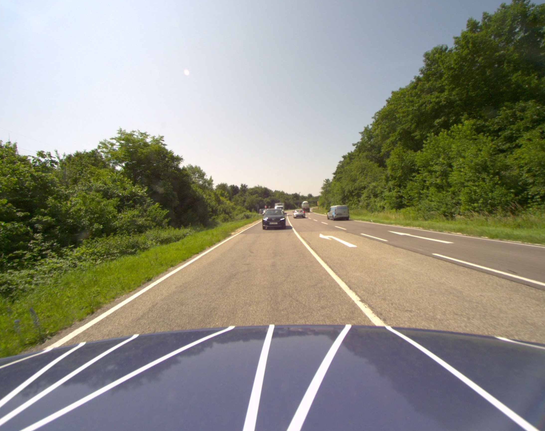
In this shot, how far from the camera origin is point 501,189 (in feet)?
45.4

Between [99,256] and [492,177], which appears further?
[492,177]

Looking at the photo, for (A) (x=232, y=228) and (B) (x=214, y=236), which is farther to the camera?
(A) (x=232, y=228)

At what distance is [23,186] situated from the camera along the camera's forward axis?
8.70m

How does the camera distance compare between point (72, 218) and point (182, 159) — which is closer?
point (72, 218)

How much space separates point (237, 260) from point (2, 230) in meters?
6.58

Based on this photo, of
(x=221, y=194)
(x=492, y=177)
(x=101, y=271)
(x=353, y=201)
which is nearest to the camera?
(x=101, y=271)

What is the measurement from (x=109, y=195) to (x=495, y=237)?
20.5 m

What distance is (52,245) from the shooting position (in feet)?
26.1

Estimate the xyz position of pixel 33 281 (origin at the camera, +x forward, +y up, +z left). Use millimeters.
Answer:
(5913, -1706, 6242)

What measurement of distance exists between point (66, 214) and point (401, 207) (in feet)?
91.9

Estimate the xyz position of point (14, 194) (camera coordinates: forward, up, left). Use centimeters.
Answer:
(832, 77, 954)

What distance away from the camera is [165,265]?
22.7 ft

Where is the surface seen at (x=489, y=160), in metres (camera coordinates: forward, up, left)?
(14.21, 3.43, -13.66)

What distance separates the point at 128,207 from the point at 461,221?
2128 cm

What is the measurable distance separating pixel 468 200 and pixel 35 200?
2306 cm

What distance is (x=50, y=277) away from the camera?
20.3ft

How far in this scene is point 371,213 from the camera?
33.6 meters

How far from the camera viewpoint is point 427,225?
51.0 feet

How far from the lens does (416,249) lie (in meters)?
8.59

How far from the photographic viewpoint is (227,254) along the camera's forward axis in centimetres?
884

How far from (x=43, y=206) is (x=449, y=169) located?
25.1m

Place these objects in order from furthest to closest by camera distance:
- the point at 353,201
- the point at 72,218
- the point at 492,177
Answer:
the point at 353,201 > the point at 492,177 > the point at 72,218
